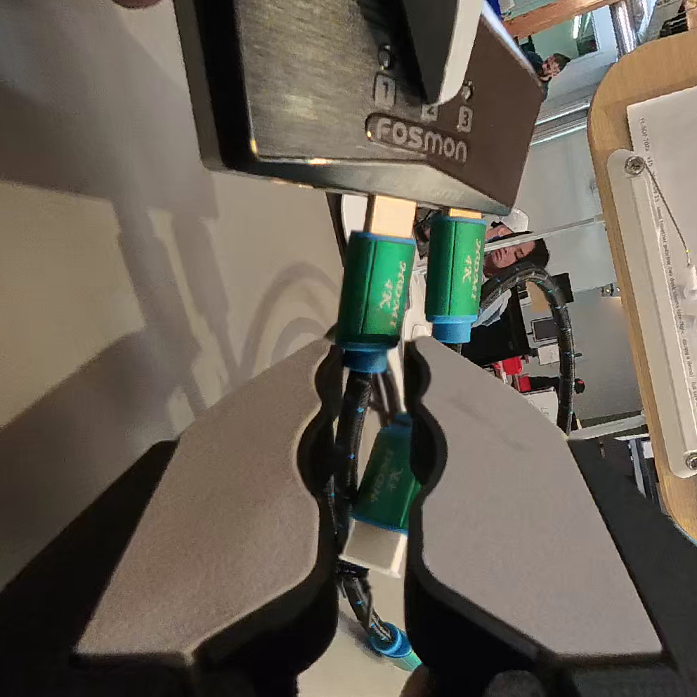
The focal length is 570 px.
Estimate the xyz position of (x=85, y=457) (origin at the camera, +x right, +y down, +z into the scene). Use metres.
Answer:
(-0.055, 0.024, 0.123)

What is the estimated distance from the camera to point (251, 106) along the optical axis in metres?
0.099

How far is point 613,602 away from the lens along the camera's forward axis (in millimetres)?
65

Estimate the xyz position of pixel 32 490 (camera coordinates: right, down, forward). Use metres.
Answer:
(-0.060, 0.028, 0.110)

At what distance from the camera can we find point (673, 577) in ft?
0.222

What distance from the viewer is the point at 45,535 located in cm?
11.0

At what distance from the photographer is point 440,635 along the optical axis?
6.9cm

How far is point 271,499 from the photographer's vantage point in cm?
8.3

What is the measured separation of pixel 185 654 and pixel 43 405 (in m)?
0.073

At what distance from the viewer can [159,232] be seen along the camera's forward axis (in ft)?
0.542

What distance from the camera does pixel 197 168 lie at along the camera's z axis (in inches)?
7.49

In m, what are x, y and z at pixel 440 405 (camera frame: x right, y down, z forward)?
(0.017, 0.011, 0.102)

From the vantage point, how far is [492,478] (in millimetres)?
85
